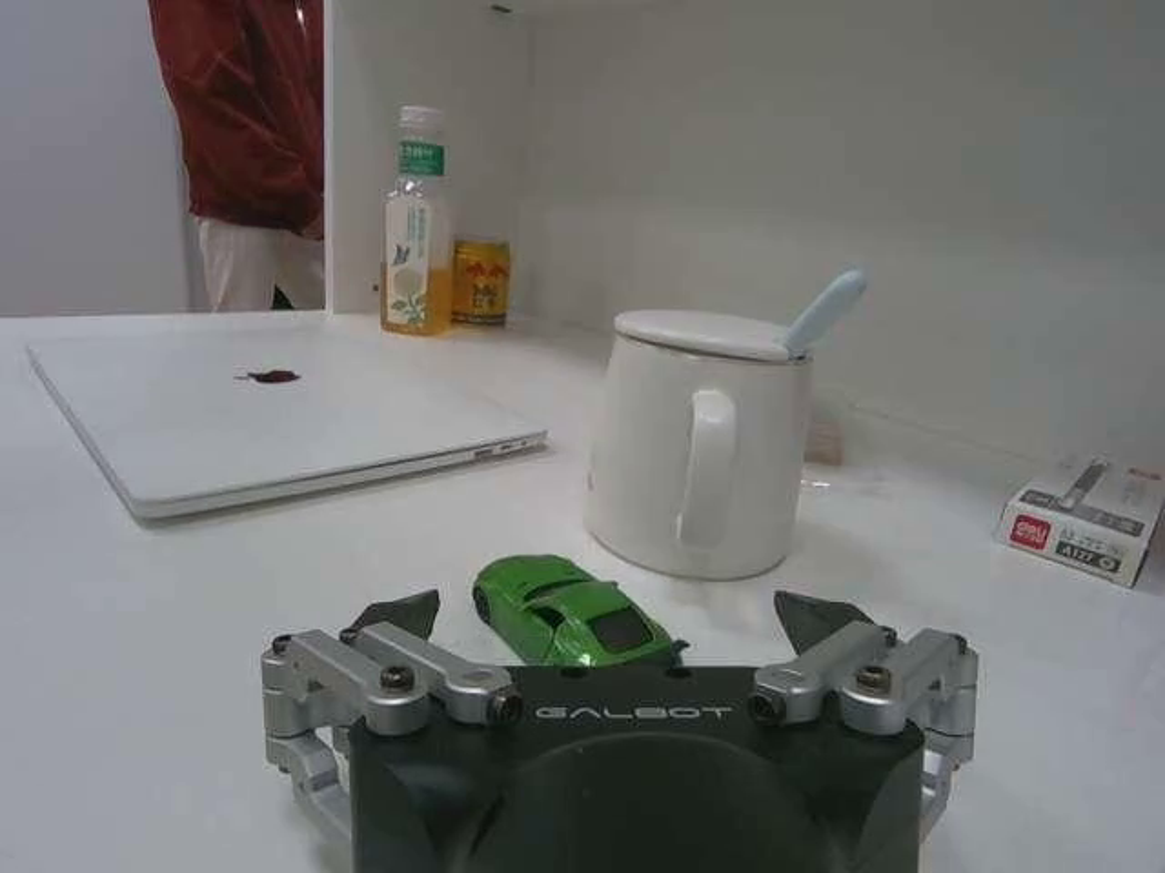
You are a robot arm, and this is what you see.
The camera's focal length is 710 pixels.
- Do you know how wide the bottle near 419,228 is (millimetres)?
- 60 mm
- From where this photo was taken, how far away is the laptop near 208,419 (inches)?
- Approximately 14.6 in.
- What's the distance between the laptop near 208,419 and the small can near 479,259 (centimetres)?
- 39.8 cm or so.
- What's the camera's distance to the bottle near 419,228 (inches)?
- It's roughly 25.6 in from the lens.
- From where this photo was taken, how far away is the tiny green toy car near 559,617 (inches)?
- It's about 8.4 in away.
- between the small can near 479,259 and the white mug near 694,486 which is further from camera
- the small can
